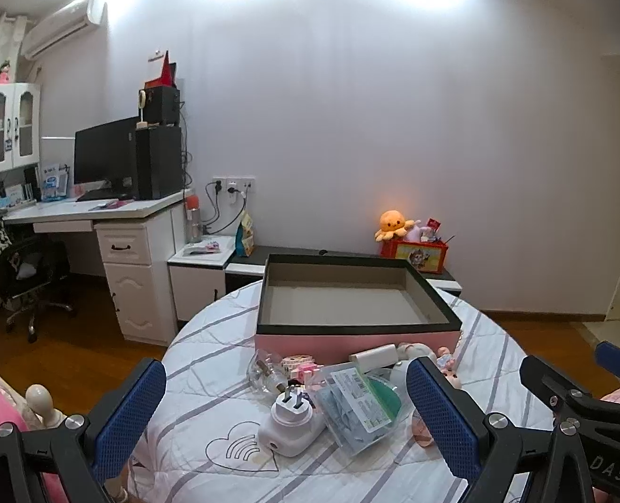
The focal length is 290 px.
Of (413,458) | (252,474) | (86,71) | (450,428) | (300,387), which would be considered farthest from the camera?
(86,71)

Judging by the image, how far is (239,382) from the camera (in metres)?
0.30

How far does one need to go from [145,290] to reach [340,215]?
108.2 centimetres

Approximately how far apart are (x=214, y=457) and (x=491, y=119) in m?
1.92

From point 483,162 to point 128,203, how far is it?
76.03 inches

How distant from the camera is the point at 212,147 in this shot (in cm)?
148.4

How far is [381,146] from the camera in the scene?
1465mm

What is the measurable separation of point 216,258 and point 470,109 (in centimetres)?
163.9

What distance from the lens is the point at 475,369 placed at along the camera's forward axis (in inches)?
13.48

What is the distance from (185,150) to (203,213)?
389 mm

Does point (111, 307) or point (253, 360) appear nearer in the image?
point (253, 360)

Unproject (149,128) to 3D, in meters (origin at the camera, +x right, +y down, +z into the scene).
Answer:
(-0.734, -0.596, 1.127)

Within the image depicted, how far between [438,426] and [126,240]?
1.34 m

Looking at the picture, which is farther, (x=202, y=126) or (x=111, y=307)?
(x=111, y=307)

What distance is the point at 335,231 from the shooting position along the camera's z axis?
1.63m

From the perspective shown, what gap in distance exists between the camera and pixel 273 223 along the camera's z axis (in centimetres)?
162.4

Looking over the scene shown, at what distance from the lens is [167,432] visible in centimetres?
22.2

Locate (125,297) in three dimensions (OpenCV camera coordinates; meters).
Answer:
(-0.902, 0.212, 1.205)

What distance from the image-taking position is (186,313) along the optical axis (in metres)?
1.41

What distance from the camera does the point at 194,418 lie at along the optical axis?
24.4cm

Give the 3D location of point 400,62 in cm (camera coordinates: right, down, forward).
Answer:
(51.8, -104.0, 129.7)

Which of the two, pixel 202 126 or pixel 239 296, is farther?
pixel 202 126

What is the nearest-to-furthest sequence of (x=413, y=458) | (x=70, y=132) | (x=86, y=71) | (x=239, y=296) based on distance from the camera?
(x=413, y=458)
(x=239, y=296)
(x=86, y=71)
(x=70, y=132)
